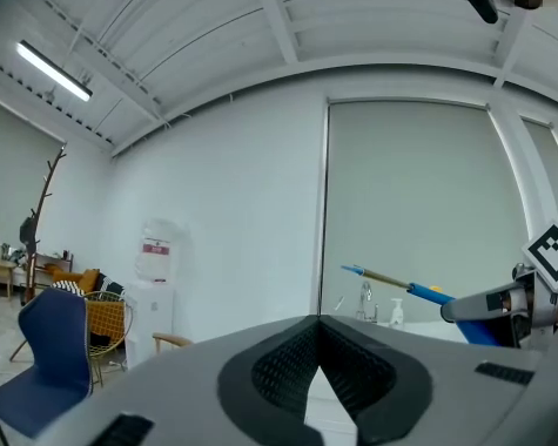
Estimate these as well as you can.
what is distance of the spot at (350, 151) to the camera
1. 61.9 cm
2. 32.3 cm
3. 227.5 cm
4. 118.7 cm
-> 4.
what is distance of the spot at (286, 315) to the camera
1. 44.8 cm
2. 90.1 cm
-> 2.
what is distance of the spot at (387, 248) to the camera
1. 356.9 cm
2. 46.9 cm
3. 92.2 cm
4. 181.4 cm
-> 3.
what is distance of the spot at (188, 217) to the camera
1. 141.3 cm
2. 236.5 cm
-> 1.
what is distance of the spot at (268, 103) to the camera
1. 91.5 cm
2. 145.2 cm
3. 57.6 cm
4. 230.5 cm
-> 2.
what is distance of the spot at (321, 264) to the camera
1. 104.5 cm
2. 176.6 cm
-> 1.
